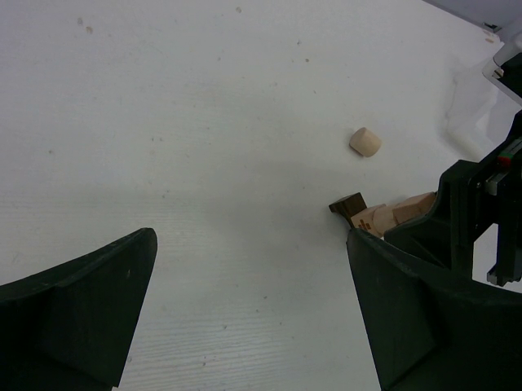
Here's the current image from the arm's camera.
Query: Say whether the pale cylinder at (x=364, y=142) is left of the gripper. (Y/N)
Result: N
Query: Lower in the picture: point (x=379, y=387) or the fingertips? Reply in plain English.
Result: Point (x=379, y=387) is lower in the picture.
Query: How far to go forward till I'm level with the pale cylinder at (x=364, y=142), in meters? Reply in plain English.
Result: That'd be 0.246 metres.
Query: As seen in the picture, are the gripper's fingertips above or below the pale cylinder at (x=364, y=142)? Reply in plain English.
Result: In the picture, the gripper's fingertips are below the pale cylinder at (x=364, y=142).
